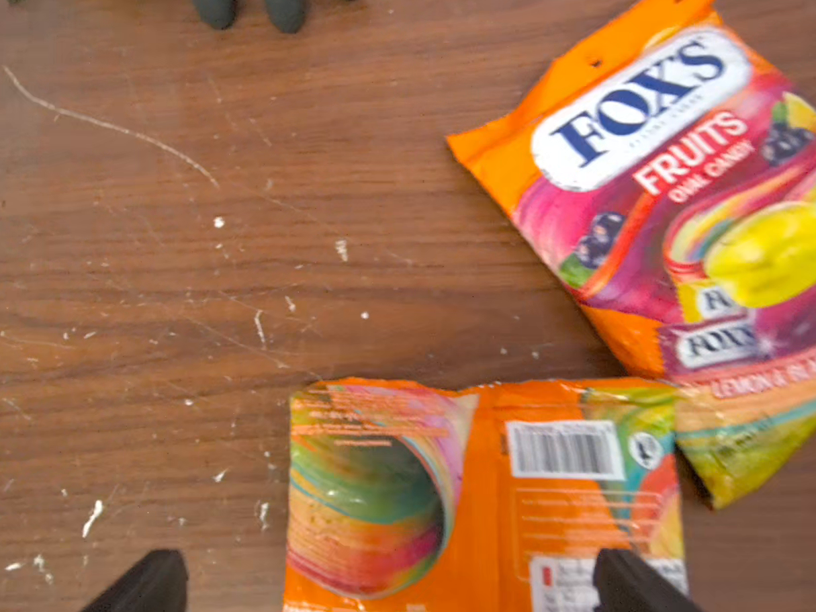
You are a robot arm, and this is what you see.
fingertip approach distance the orange candy bag at x=755, y=265 = 9.6 centimetres
lateral correction for the orange candy bag at x=755, y=265 = 14.0 centimetres right
the orange candy bag at x=755, y=265 vertical misalignment, end effector frame = 3.1 centimetres up
